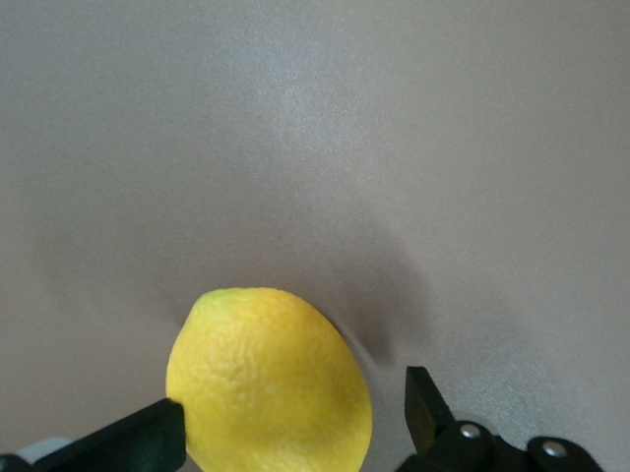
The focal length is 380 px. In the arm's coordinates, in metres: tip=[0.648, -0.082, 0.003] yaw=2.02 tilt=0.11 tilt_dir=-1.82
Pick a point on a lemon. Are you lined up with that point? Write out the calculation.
Lemon: pixel (271, 379)
Spot straight below the gripper: (294, 384)
Offset right in the picture ≈ -0.002 m
Offset up in the picture ≈ 0.017 m
Picture right, in the arm's axes = (cos(yaw), sin(yaw)) = (cos(2.02), sin(2.02)) = (-0.434, 0.901)
Picture up, in the arm's axes = (-sin(yaw), cos(yaw)) = (-0.901, -0.434)
Move = offset right × picture right + offset up × picture up = -0.002 × (-0.434, 0.901) + 0.017 × (-0.901, -0.434) = (-0.014, -0.009) m
New position = tip + move = (0.648, -0.082) + (-0.014, -0.009) = (0.634, -0.091) m
Length of the move = √((-0.014)² + (-0.009)²) = 0.017 m
Lined up (within 0.02 m)? 0.017 < 0.02, so yes
